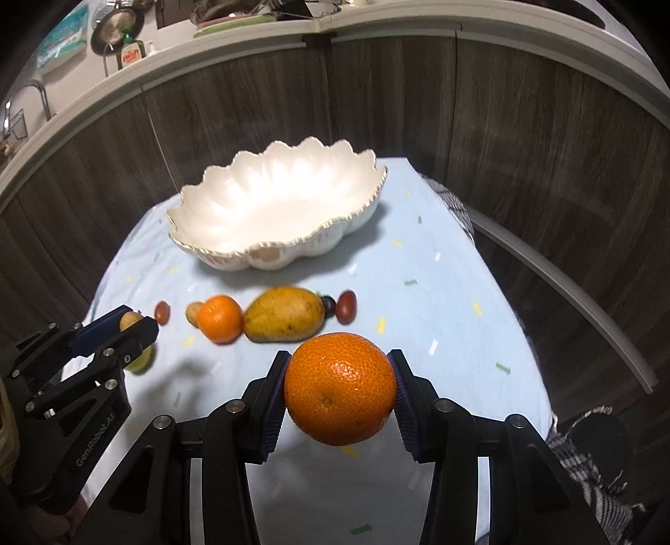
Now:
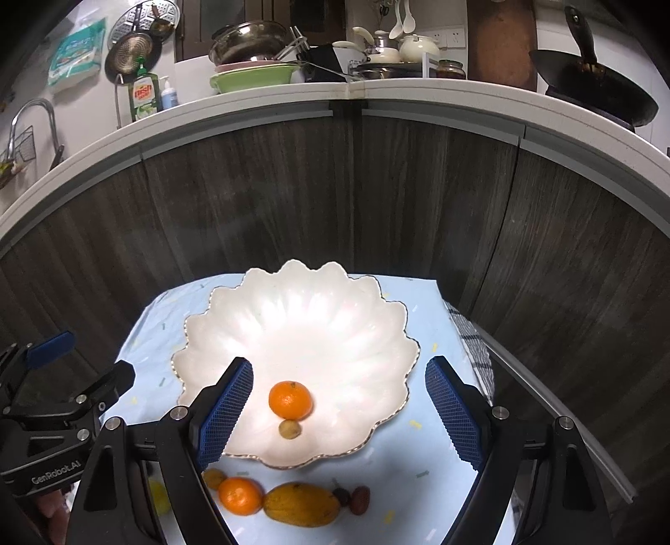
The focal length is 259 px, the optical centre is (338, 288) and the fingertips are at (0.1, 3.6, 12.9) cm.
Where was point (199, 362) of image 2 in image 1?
[193, 218]
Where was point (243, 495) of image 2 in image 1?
[221, 309]
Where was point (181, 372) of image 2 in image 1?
[175, 221]
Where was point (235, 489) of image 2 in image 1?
[213, 302]
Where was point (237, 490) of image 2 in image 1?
[214, 303]
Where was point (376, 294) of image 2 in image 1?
[349, 149]
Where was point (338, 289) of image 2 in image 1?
[317, 153]
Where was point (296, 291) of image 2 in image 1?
[279, 160]
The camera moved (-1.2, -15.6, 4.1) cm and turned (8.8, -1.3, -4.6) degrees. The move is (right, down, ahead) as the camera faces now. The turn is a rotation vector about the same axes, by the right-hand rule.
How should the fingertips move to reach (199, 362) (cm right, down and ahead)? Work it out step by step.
Same point in image 1: (193, 218)
Lens distortion: too large to triangulate
Depth by eye ≈ 28.5 cm
Right of the camera ≈ -17.7 cm
Down from the camera ≈ 9.4 cm
From the fingertips = (right, down, depth) - fingertips = (-17.7, 9.4, 28.5) - (0.1, 3.6, 12.9) = (-17.8, 5.8, 15.6) cm
Between the fingers? no
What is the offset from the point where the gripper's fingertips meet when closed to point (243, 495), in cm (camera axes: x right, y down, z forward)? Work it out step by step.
Same point in image 1: (221, 309)
Lens distortion: too large to triangulate
Depth by eye ≈ 17.6 cm
Right of the camera ≈ -9.1 cm
Down from the camera ≈ 19.9 cm
From the fingertips = (right, down, depth) - fingertips = (-9.1, 19.9, 17.6) - (0.1, 3.6, 12.9) = (-9.2, 16.3, 4.7) cm
Between the fingers? no
